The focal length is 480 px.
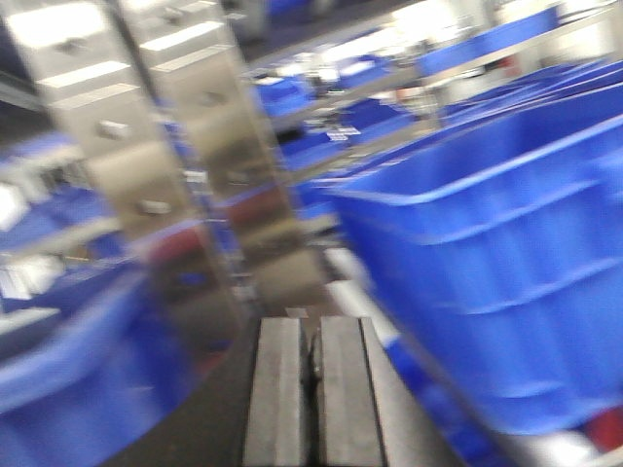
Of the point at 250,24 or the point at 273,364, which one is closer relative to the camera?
the point at 273,364

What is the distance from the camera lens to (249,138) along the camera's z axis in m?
0.300

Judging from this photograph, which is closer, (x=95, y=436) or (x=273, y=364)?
(x=273, y=364)

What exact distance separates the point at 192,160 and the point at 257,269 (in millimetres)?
81

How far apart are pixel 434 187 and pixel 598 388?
0.413m

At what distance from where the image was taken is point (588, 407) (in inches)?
12.13

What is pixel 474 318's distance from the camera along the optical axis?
1.005 ft

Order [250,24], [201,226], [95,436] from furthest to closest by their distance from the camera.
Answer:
[250,24]
[201,226]
[95,436]

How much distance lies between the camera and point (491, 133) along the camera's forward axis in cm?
69.5

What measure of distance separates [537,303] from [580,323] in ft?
0.103

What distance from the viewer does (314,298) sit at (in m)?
0.315

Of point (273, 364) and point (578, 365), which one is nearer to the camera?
point (273, 364)

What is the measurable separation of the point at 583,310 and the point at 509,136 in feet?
1.479

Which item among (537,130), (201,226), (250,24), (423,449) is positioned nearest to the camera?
(423,449)

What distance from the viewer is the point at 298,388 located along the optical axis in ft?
0.281

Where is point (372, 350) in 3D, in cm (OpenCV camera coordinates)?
(1.5, 2.8, 9.7)

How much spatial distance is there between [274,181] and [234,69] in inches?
2.85

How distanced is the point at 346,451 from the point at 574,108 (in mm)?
627

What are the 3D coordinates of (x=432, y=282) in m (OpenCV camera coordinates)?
(0.095, 0.050, 0.346)

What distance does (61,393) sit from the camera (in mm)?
226

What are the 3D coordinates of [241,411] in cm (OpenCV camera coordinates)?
(-0.9, 3.2, 7.9)

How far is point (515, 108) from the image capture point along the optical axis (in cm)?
71.7

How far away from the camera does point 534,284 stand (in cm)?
29.7
